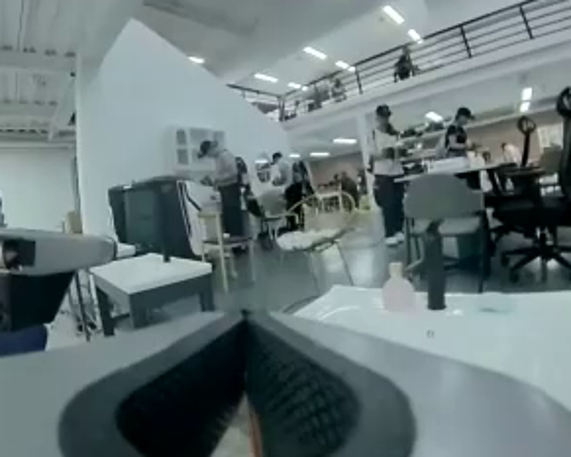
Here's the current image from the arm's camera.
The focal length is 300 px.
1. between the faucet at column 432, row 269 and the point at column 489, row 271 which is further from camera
The point at column 489, row 271
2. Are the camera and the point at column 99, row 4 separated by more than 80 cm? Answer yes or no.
Yes
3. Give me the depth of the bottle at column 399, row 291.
Approx. 71.0 cm
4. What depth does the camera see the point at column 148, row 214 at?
Approx. 255.5 cm
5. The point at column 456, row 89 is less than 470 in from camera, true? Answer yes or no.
Yes
